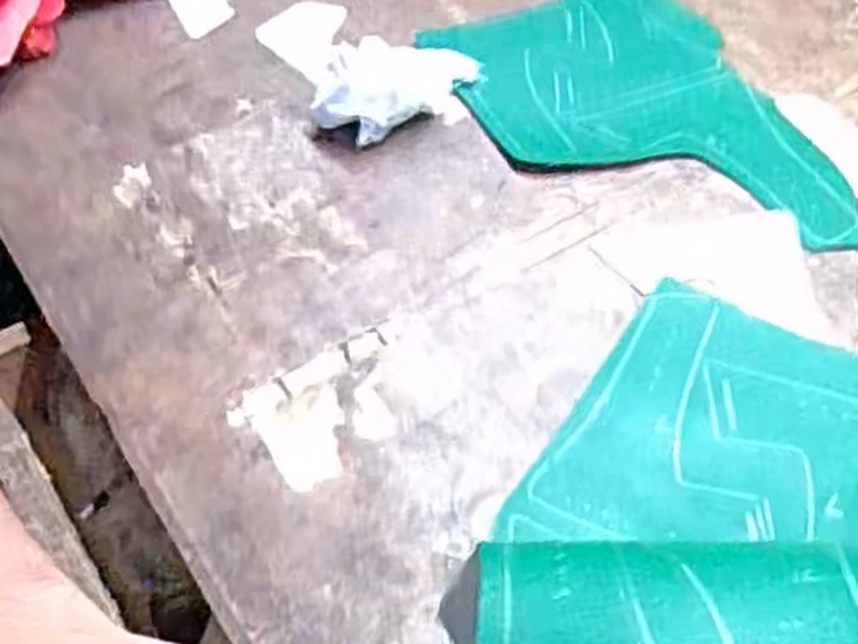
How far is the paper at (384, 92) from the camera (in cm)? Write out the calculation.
Endpoints: (319, 80), (476, 79)
Physical span ≈ 9.1 cm
Span in the image = √((476 - 319)² + (80 - 79)²) = 157 px
Focal length ≈ 1000 px
Depth = focal length · physical span / span in the image = 1000 · 9.1 / 157 = 58.0 cm
